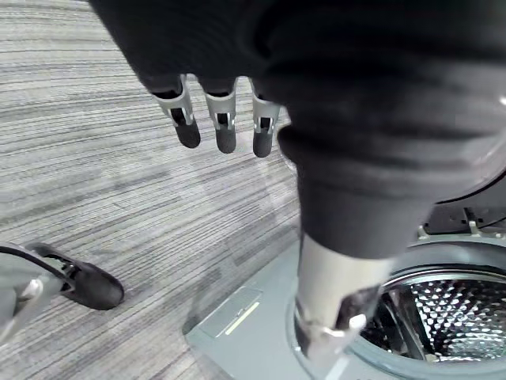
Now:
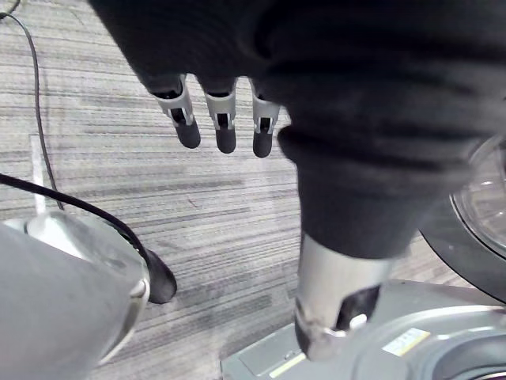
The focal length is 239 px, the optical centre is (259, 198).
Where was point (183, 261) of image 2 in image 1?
[124, 263]
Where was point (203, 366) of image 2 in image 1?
[170, 345]
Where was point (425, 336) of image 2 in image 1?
hidden
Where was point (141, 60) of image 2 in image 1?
on the gripper
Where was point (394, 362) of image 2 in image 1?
hidden
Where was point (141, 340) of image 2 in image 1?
[101, 343]
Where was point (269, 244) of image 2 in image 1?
[208, 224]
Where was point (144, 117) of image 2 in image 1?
[37, 127]
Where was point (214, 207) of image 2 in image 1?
[144, 203]
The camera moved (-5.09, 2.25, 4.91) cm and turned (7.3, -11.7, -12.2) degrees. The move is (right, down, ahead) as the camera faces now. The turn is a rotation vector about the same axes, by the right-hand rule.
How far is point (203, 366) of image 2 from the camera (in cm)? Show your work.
Same point in image 1: (170, 345)
Lens distortion: small
Corrected for the turn = (170, 345) rotated by (-7.3, 11.7, 12.2) degrees = (185, 360)
Shift in x = 185 - 203 = -18 px
Pixels from centre = 185 - 259 = -74 px
Depth = (focal length * move right - pixels from centre * move ahead) / shift = (239 * (-5.09) - (-74) * 4.91) / (-18) = (-1216.51 - (-363.34)) / (-18) = -853.17 / (-18) = 47.4 cm
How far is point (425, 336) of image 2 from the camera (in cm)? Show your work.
Same point in image 1: hidden, so can't triangulate
Estimated depth ≈ 42.2 cm
